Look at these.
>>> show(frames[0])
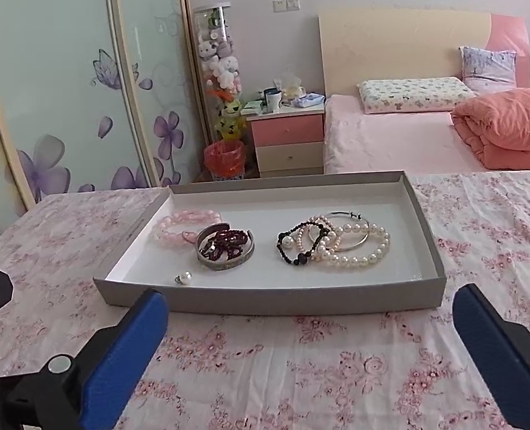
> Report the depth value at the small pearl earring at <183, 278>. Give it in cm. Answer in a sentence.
It's roughly 34.4 centimeters from the lens.
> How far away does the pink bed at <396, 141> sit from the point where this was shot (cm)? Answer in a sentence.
I'd estimate 135.9 centimeters.
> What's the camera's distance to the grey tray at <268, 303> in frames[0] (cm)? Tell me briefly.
Around 27.3 centimeters.
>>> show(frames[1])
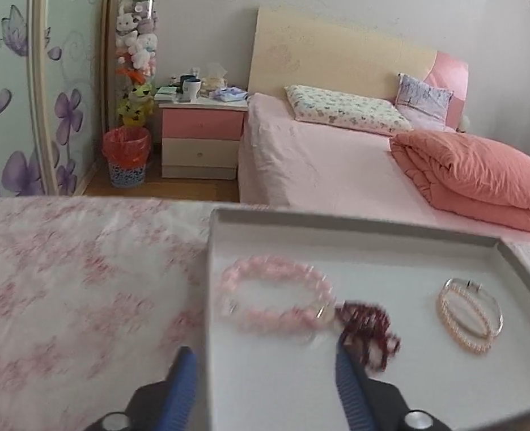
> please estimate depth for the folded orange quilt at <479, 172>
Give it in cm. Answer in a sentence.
The depth is 106.5 centimeters.
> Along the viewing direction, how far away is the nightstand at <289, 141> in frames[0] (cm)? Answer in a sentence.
The depth is 202.4 centimeters.
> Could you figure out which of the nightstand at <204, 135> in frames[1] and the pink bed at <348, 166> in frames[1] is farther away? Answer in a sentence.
The nightstand is more distant.
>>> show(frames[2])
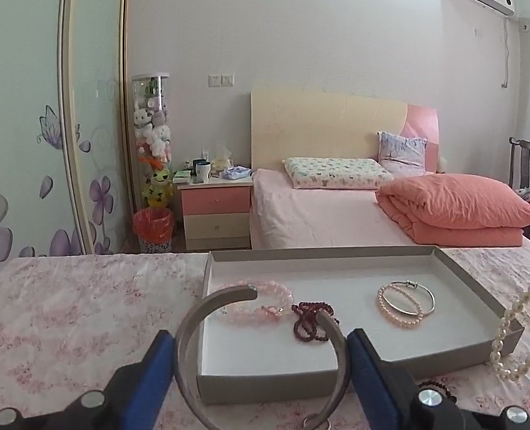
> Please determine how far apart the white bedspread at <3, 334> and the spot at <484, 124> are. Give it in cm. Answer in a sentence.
I get 326.9 centimeters.
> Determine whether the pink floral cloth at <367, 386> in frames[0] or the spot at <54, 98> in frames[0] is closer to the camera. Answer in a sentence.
The pink floral cloth at <367, 386> in frames[0] is closer.
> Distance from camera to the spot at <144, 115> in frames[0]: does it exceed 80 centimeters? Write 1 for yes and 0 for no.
1
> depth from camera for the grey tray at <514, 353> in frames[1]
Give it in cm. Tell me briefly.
23.0 centimeters.
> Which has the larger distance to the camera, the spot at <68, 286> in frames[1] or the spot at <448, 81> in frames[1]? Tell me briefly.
The spot at <448, 81> in frames[1], I'd say.
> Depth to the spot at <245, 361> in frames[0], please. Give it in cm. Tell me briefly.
Looks like 24.9 centimeters.
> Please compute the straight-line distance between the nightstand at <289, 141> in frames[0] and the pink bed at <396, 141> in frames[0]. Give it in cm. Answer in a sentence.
The distance is about 79.3 centimeters.
